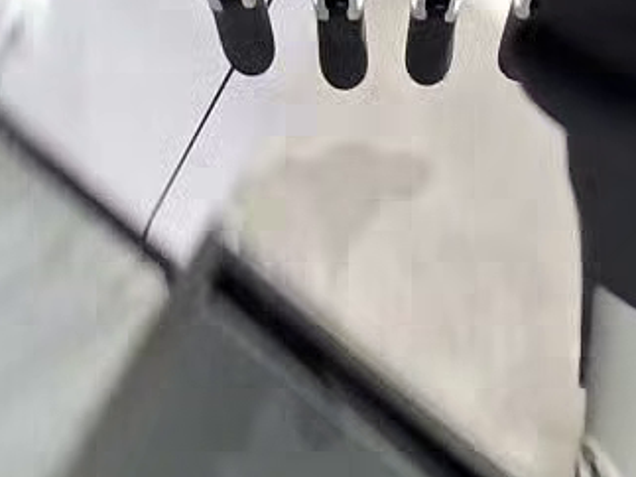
1. Work out how far point (x=119, y=58) is from point (x=629, y=353).
(A) 92.7cm
(B) 40.0cm
(C) 141.1cm
(D) 60.9cm
(A)
2. How far off is point (x=349, y=69) from whoever took this picture?
(A) 84.4cm
(B) 17.6cm
(C) 38.5cm
(B)
3. How far does the camera sit from point (x=382, y=190)?
(A) 12.8cm
(B) 125.6cm
(C) 27.4cm
(D) 58.7cm
(C)
4. depth check: point (x=349, y=182) beyond point (x=579, y=10)?
(A) Yes
(B) No
(A)
5. In this picture, how far from the camera is point (x=629, y=353)?
(A) 14.8cm
(B) 7.0cm
(B)
6. Checking: how far is point (x=34, y=271) from my camera right now?
(A) 91.7cm
(B) 142.3cm
(C) 38.0cm
(D) 59.1cm
(A)
7. If I'm looking through this camera, how far away is point (x=119, y=58)?
(A) 284.7cm
(B) 160.3cm
(C) 505.6cm
(D) 90.3cm
(D)
